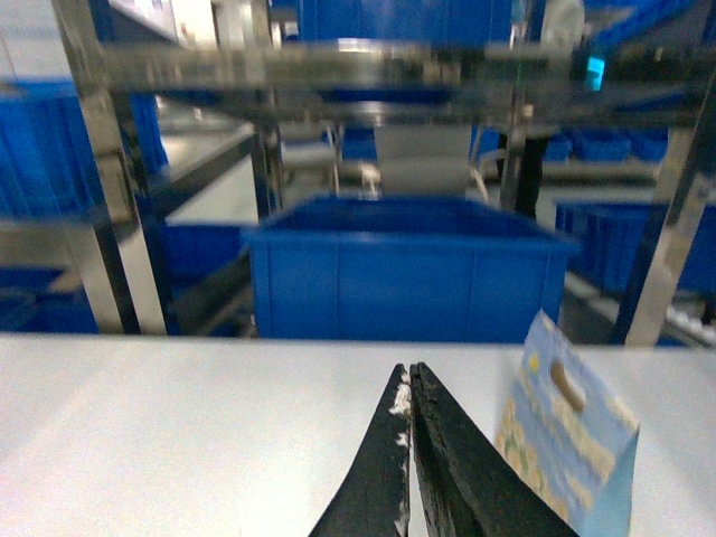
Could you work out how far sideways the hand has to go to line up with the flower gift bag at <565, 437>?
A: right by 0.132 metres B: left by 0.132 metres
A
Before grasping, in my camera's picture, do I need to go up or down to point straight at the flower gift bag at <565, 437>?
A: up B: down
B
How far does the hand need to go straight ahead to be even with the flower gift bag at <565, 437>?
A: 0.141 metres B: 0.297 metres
A
